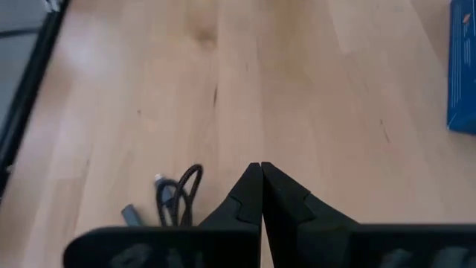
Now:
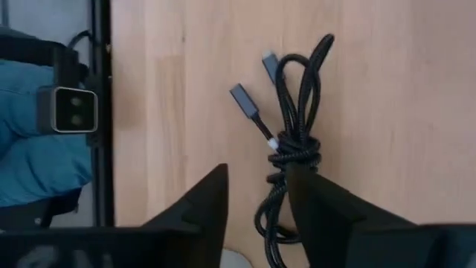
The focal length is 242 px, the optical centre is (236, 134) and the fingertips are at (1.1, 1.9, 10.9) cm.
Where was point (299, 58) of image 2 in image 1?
[172, 183]
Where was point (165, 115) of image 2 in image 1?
[50, 238]
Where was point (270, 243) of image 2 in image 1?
out of view
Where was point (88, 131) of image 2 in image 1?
out of view
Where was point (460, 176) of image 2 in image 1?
out of view
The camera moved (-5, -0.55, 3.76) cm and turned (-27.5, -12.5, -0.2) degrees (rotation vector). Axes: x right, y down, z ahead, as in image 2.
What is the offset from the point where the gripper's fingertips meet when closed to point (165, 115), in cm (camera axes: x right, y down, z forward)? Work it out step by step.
Match in image 1: (50, 238)
Lens distortion: small
Corrected for the turn = (50, 238) rotated by (27.5, 12.5, 0.2) degrees = (133, 111)
Disparity in x = 133 − 165 = -32 px
Pixels from centre = 133 − 236 = -103 px
Depth = (focal length × move right − pixels from centre × move ahead) ÷ disparity = (242 × (-5) − (-103) × 3.76) ÷ (-32) = (-1210 − (-387.28)) ÷ (-32) = -822.72 ÷ (-32) = 25.7 cm
Right of the camera = (x − centre x) × depth ÷ focal length = (165 − 236) × 25.7 ÷ 242 = -7.5 cm
Down from the camera = (y − centre y) × depth ÷ focal length = (115 − 134) × 25.7 ÷ 242 = -2.0 cm
From the fingertips = (right, down, depth) − fingertips = (-7.5, -2.0, 25.7) − (1.1, 1.9, 10.9) = (-8.6, -3.9, 14.8) cm
Between the fingers? no
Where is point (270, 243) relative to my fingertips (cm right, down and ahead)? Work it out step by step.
Match in image 1: out of view, so can't triangulate
Depth by eye ≈ 19.5 cm
Right of the camera = (x − centre x) × depth ÷ focal length = (270 − 236) × 19.5 ÷ 242 = 2.7 cm
Down from the camera = (y − centre y) × depth ÷ focal length = (243 − 134) × 19.5 ÷ 242 = 8.8 cm
From the fingertips = (right, down, depth) − fingertips = (2.7, 8.8, 19.5) − (1.1, 1.9, 10.9) = (1.6, 6.9, 8.6) cm
Between the fingers? no
